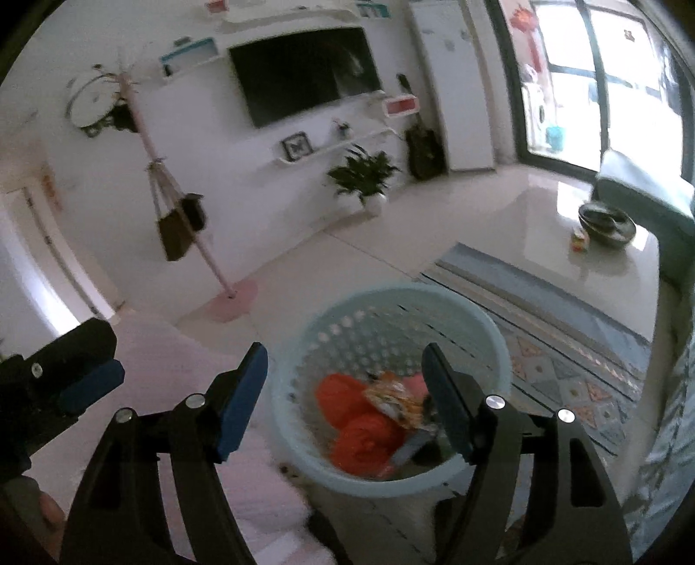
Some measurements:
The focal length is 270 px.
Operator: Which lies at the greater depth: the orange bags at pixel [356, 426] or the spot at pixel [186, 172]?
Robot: The spot at pixel [186, 172].
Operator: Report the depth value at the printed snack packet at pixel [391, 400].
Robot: ~0.31 m.
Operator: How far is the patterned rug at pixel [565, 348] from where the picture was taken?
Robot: ~0.42 m.
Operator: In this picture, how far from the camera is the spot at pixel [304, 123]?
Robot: ~1.59 m.
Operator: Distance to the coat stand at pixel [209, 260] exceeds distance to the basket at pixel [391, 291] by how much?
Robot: ~1.10 m.
